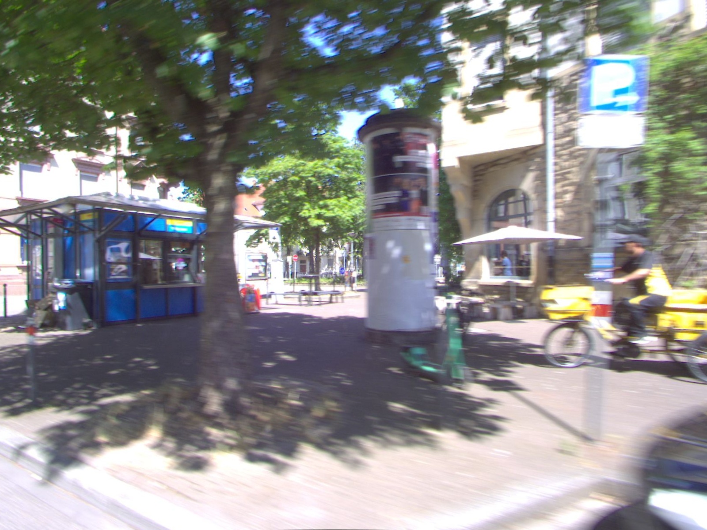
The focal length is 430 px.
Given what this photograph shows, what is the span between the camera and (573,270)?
10487 millimetres

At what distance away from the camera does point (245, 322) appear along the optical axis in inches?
168

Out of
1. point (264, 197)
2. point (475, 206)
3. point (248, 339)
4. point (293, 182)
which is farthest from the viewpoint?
point (264, 197)

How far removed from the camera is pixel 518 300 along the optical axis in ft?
39.4

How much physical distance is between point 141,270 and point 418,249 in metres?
7.07

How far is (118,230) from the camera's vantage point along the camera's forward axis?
10.1 meters

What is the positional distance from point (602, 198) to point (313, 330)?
23.6 feet

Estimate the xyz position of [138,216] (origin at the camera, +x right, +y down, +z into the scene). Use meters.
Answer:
(-5.29, -1.14, 10.42)

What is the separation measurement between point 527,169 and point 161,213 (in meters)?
9.31

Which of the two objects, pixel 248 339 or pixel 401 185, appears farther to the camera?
pixel 401 185

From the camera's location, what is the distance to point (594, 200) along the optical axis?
10150 mm

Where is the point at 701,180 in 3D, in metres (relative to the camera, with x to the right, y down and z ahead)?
(6.21, -1.45, 8.11)

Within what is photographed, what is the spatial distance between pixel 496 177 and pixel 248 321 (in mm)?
10317

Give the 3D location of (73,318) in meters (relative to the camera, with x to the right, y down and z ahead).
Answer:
(-6.26, 1.14, 9.38)

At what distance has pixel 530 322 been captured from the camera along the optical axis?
10522mm

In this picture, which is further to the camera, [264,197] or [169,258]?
[264,197]

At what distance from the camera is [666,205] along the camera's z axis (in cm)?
872

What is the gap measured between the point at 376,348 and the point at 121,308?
6.57 metres

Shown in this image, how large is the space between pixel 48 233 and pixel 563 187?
12.6 meters

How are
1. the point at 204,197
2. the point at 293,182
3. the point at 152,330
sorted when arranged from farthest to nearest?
the point at 293,182 → the point at 152,330 → the point at 204,197

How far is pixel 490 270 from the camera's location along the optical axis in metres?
13.3

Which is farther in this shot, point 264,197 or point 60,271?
point 264,197

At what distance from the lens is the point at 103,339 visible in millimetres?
8315
